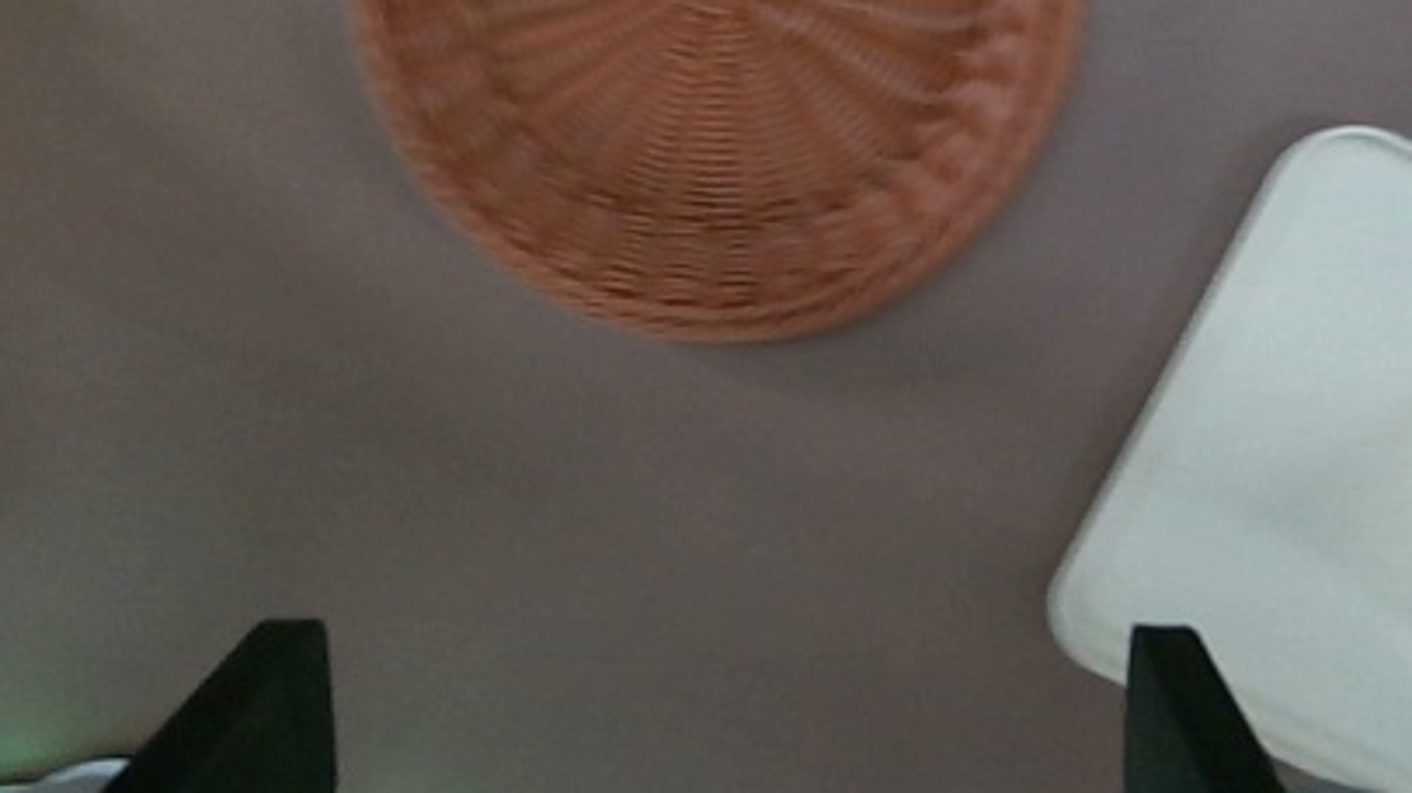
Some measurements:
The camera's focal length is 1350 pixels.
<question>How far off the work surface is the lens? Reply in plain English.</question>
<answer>It's 57.5 cm up.</answer>
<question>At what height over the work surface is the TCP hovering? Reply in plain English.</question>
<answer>The tips are 42.5 cm up.</answer>
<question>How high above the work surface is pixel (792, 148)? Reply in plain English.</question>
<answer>It's 1.5 cm up.</answer>
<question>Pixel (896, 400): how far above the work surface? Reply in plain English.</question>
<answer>It's 0.0 cm up.</answer>
